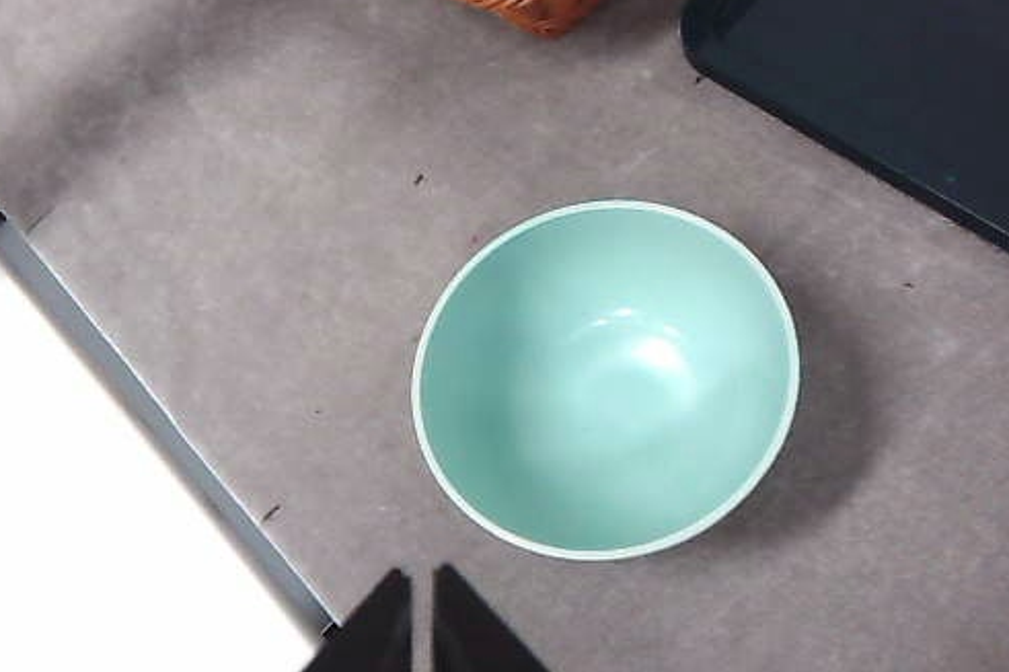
<question>Could you tell me the width of the bowl at (603,389) in metres? Number only.</question>
<answer>0.126</answer>
<question>What distance is the dark tray at (882,17) from the camera at in metres? Number only.</question>
<answer>0.353</answer>
<question>From the camera, how far is the bowl at (603,389) in metres? Number only.</question>
<answer>0.342</answer>
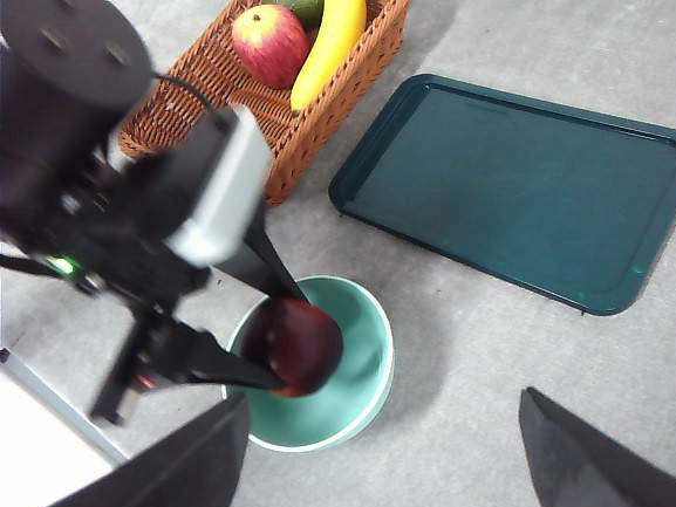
<question>What distance is the basket at (165,117) from the camera at in metres? Number only.</question>
<answer>0.525</answer>
<question>From the camera, how far is the green bowl at (319,420) in metres? Number only.</question>
<answer>0.369</answer>
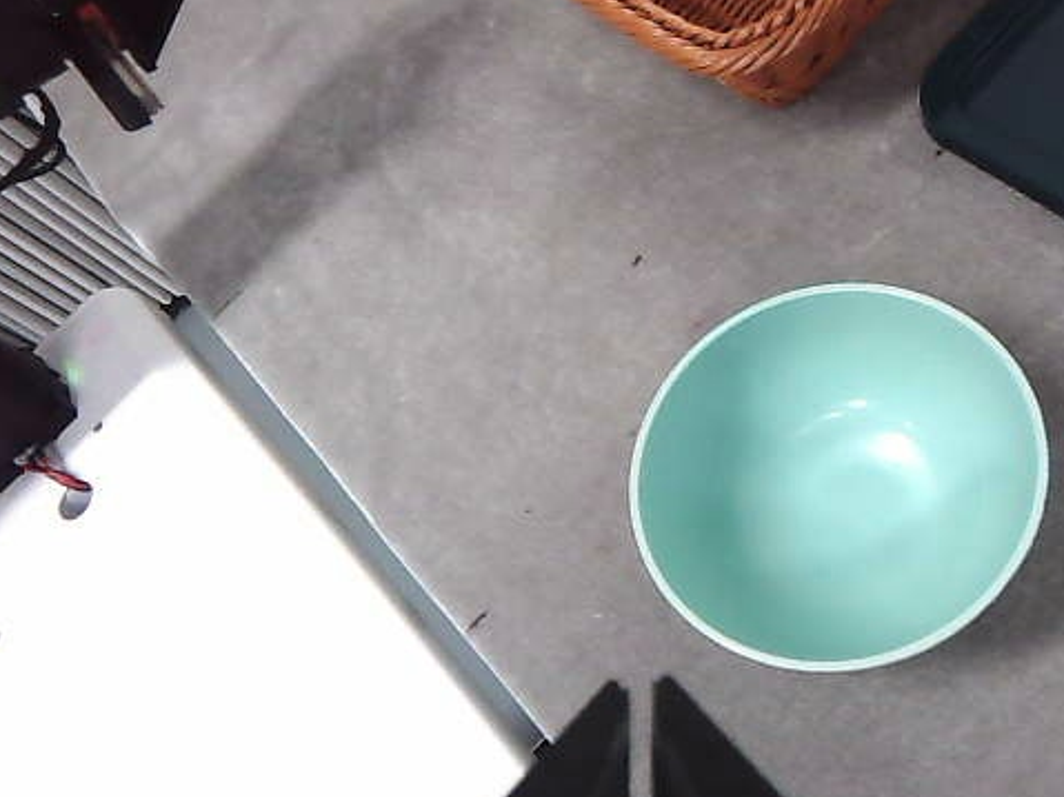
<question>What distance is the basket at (767,25) from the camera at in metres? Number only.</question>
<answer>0.346</answer>
<question>From the camera, how far is the bowl at (836,487) in metres? Number only.</question>
<answer>0.342</answer>
